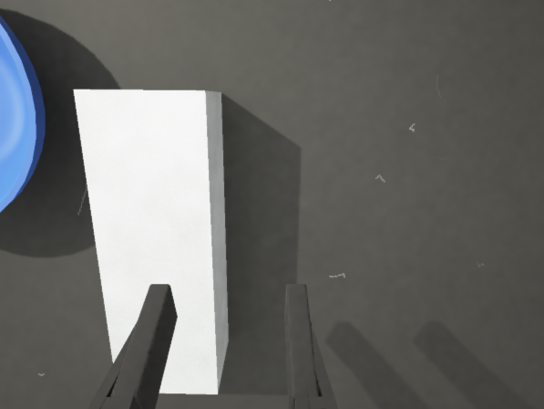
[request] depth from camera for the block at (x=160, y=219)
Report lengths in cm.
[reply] 16.6 cm
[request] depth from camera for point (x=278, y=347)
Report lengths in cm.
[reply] 24.0 cm
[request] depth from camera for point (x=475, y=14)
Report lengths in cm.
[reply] 18.2 cm
